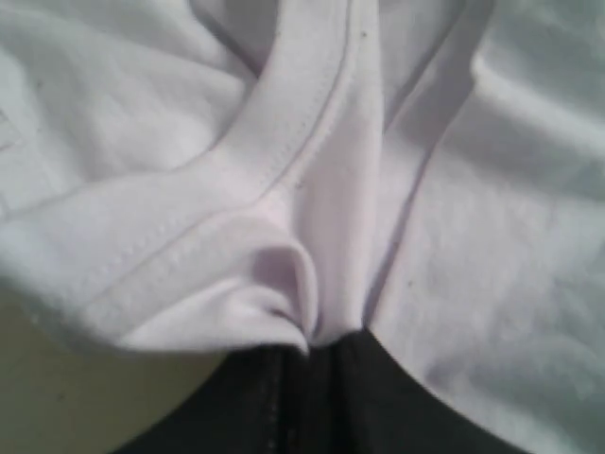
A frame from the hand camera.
Checking the spot at [406, 399] against the spot at [77, 364], the farther from the camera turns out to be the spot at [77, 364].
From the viewpoint of this photo, the spot at [30, 392] is 15.1cm away.
Of the spot at [444, 421] and the spot at [401, 160], the one nearer the lens is the spot at [444, 421].
